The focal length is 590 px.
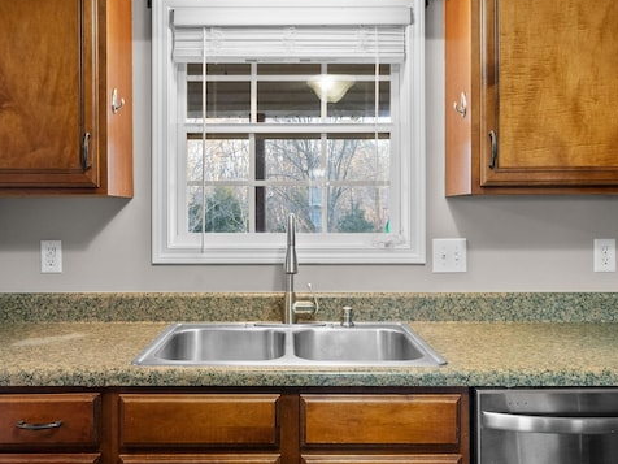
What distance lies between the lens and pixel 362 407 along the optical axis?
58.2 inches

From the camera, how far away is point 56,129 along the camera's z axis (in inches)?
68.4

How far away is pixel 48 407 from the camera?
1.46m

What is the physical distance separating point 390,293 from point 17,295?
1313mm

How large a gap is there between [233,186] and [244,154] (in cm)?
13

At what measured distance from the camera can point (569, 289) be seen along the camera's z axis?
2151 mm

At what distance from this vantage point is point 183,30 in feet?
6.98

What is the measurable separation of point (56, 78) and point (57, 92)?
1.7 inches

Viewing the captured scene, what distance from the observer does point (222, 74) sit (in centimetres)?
220

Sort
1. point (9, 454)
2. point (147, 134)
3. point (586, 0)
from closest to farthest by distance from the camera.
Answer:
point (9, 454), point (586, 0), point (147, 134)

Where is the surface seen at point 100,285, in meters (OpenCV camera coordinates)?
(-0.75, 0.19, 2.11)

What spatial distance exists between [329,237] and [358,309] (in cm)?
30

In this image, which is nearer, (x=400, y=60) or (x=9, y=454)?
(x=9, y=454)

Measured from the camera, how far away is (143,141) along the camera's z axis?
211 centimetres

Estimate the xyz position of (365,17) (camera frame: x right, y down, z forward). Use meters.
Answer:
(0.20, -0.77, 2.13)

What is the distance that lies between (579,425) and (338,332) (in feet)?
2.57

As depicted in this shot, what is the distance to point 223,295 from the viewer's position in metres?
2.08

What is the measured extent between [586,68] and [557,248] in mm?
661

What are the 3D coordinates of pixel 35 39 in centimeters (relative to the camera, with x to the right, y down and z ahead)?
(-81, -57, 173)

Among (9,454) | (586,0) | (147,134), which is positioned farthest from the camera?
(147,134)

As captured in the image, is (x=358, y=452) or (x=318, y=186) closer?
(x=358, y=452)

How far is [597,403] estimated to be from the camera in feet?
4.88
